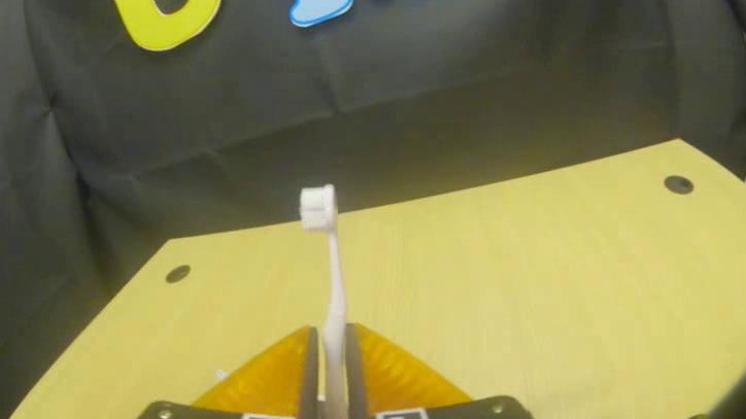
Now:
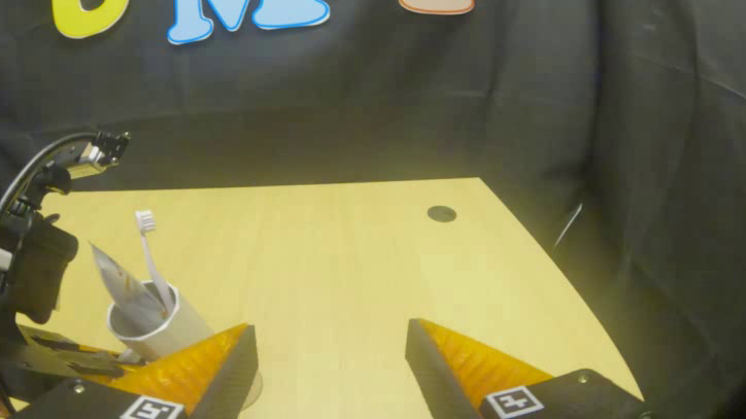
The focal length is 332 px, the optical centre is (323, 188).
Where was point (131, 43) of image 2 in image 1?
[241, 39]
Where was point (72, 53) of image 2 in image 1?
[165, 68]
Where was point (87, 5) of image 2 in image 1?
[167, 8]
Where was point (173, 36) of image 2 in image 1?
[299, 17]
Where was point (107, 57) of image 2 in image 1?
[213, 63]
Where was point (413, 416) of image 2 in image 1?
out of view
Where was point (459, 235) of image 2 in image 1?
[708, 205]
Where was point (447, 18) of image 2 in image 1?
out of view
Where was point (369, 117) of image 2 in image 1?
[574, 84]
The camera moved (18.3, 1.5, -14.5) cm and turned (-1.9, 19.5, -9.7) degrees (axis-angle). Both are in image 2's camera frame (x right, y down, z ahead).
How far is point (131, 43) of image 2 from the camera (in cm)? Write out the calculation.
In image 1: (241, 39)
Lens distortion: too large to triangulate
Estimated depth ≈ 60.9 cm
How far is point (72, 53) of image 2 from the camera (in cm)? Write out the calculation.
In image 1: (165, 68)
Lens distortion: too large to triangulate
Estimated depth ≈ 60.9 cm
